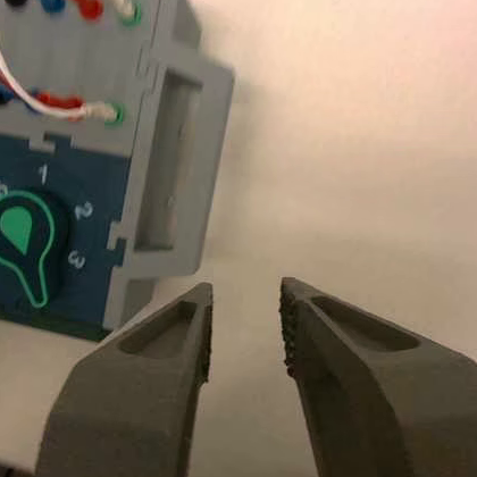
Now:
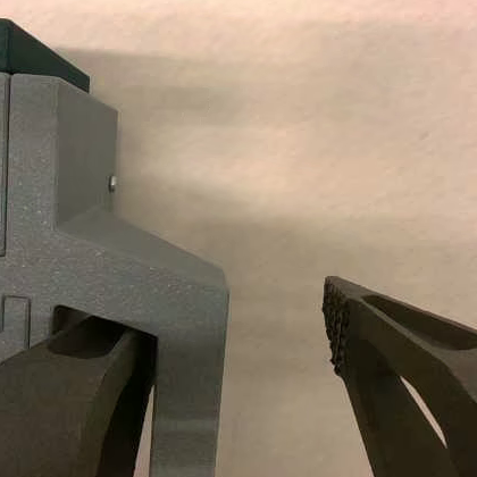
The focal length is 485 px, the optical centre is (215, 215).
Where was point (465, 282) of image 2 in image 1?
out of view
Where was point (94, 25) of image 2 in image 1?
out of view
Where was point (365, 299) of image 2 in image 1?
on the gripper
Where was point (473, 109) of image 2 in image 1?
out of view
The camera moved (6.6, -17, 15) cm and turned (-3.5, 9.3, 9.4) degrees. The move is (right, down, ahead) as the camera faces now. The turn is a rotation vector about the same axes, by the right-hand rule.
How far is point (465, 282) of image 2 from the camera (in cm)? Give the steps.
In image 1: out of view, so can't triangulate
Depth by eye ≈ 19.6 cm
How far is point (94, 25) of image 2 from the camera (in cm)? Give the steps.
In image 1: out of view, so can't triangulate
Depth by eye ≈ 17.8 cm
